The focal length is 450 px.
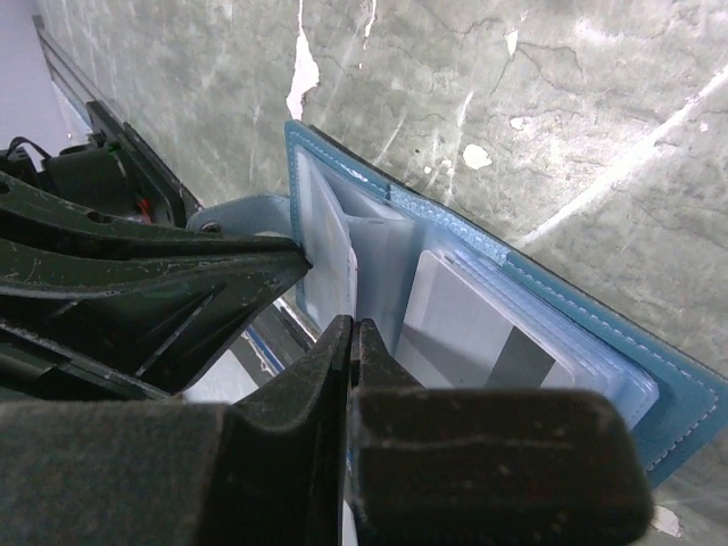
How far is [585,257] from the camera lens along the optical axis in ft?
0.345

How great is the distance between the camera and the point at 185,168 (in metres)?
0.303

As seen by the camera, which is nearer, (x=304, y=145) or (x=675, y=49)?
(x=675, y=49)

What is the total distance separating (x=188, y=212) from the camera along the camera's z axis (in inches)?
12.85

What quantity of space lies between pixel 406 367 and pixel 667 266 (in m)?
0.091

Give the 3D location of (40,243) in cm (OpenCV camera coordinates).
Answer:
(-11.9, -0.9, 15.8)

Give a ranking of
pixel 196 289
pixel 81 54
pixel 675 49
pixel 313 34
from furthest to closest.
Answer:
1. pixel 81 54
2. pixel 196 289
3. pixel 313 34
4. pixel 675 49

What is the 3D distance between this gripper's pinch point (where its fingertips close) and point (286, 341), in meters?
0.136

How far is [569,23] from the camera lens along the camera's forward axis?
89 millimetres

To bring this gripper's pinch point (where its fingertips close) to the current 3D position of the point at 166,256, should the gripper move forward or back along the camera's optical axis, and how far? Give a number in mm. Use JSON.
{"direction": "forward", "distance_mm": 28}

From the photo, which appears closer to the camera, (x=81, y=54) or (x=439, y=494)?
(x=439, y=494)

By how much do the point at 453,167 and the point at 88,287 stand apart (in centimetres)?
12.0

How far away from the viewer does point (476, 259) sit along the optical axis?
0.406ft

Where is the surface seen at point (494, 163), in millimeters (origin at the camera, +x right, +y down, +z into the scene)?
(31, -27, 115)

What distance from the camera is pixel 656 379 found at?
97 mm

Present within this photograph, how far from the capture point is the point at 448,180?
0.423 ft

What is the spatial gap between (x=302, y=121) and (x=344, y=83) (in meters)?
0.033

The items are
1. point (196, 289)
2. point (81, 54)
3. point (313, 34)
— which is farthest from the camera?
point (81, 54)

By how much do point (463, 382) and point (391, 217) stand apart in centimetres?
5.5

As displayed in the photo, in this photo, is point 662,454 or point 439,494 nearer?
point 439,494

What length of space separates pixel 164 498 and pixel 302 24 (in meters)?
0.160

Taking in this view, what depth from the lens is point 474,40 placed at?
4.20 inches

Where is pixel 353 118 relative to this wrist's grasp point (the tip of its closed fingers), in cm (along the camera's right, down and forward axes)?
(-0.3, -6.8, 0.2)

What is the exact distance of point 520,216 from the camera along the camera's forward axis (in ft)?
0.376

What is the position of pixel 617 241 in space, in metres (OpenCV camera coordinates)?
(0.054, -0.006, 0.098)

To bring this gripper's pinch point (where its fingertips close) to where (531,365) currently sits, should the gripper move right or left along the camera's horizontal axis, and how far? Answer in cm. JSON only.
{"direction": "right", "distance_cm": 4.2}
